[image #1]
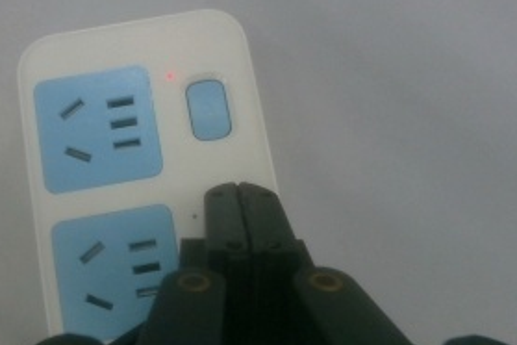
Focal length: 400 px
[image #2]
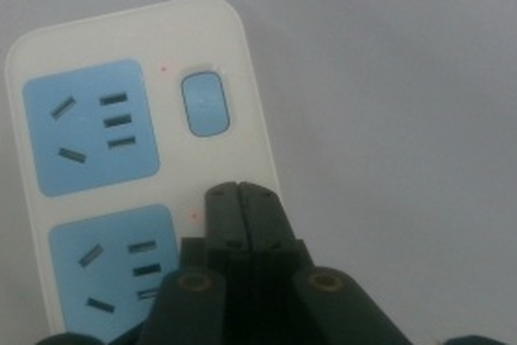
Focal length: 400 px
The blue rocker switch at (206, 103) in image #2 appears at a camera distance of 11.4 centimeters.
